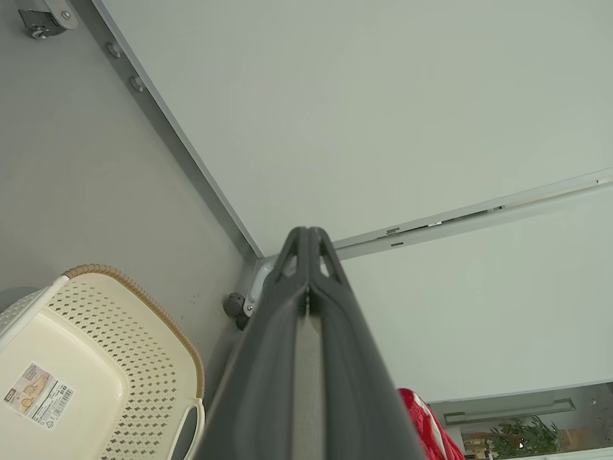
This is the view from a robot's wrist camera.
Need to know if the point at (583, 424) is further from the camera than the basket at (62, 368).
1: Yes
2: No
1

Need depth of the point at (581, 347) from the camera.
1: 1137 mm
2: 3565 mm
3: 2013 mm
1

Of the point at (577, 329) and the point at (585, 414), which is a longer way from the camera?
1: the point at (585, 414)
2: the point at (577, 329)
1

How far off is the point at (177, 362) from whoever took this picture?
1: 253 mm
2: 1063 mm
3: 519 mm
3

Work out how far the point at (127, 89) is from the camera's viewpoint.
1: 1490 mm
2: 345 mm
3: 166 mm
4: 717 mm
4

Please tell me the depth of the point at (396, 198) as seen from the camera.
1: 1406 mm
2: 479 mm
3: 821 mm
3

